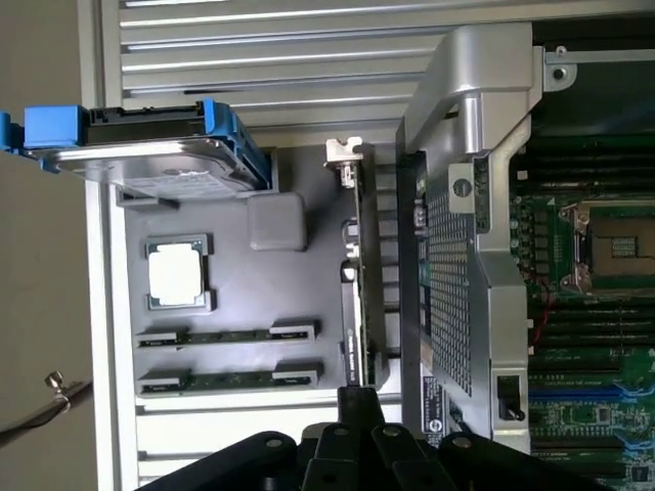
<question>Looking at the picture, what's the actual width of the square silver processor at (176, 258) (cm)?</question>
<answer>I'd say 4.7 centimetres.</answer>
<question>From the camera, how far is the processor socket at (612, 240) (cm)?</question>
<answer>32.4 centimetres.</answer>
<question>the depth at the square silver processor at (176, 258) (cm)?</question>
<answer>The camera is 33.1 centimetres from the square silver processor at (176, 258).</answer>
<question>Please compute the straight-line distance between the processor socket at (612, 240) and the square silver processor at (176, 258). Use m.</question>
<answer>approx 0.356 metres</answer>
